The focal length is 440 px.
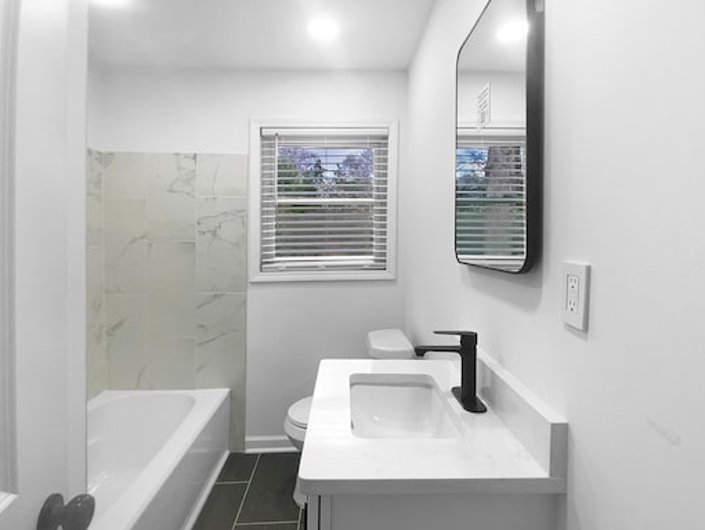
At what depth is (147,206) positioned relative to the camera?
9.57 feet

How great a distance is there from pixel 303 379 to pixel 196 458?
84cm

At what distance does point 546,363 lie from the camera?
37.6 inches

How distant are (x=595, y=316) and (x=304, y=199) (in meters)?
2.37

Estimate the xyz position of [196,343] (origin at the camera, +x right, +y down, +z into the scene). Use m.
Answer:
(-1.00, 0.52, 2.93)

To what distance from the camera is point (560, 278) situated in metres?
0.90

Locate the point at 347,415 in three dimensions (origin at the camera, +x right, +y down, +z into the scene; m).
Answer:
(-0.01, 0.40, 1.15)

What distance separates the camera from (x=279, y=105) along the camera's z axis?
2.95 meters

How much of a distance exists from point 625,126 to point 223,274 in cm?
258

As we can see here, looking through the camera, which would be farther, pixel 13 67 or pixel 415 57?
pixel 415 57

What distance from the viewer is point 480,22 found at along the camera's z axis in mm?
1358

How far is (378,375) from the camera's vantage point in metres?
1.50

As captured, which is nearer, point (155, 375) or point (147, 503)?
point (147, 503)

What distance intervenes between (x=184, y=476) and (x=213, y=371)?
35.2 inches

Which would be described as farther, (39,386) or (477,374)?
(477,374)

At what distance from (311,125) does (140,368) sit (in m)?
1.92

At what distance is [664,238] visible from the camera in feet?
1.95

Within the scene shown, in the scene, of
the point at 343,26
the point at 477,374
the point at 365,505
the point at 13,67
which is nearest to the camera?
the point at 13,67

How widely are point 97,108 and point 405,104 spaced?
191 centimetres

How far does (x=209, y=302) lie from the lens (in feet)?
9.58

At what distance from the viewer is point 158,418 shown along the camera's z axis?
281 centimetres

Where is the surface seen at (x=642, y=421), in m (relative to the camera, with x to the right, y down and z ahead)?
(0.43, 0.23, 0.62)

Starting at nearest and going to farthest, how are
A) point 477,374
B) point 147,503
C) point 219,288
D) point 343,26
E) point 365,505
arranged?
1. point 365,505
2. point 477,374
3. point 147,503
4. point 343,26
5. point 219,288
